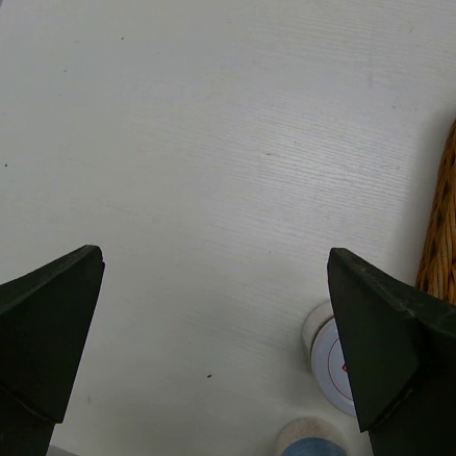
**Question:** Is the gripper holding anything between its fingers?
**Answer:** No, nothing

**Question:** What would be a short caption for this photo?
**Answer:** Open gripper above a white tabletop

**Question:** Which way to the jar at (328,347) from the tool tip, left or right?
**Answer:** Right.

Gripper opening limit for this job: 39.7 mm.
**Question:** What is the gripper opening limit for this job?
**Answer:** The gripper opening limit is 39.7 mm.

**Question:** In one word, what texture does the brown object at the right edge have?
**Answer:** Woven

